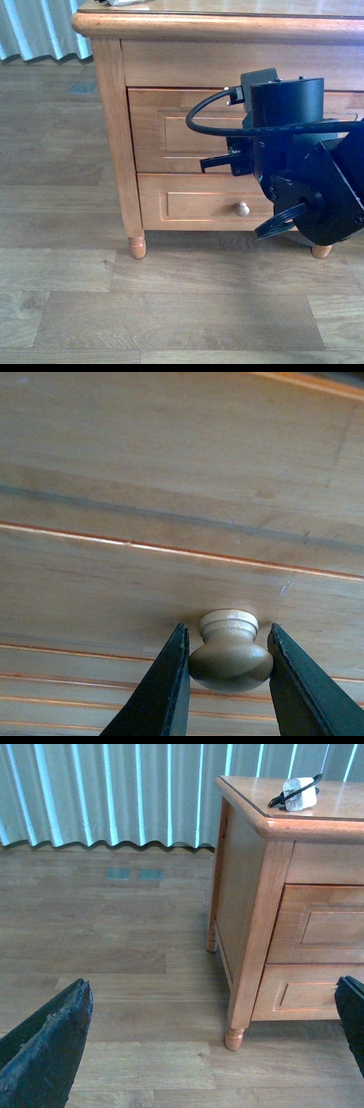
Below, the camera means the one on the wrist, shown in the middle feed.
How wide must the gripper open to fit around the knob at pixel (231, 664)?
21 mm.
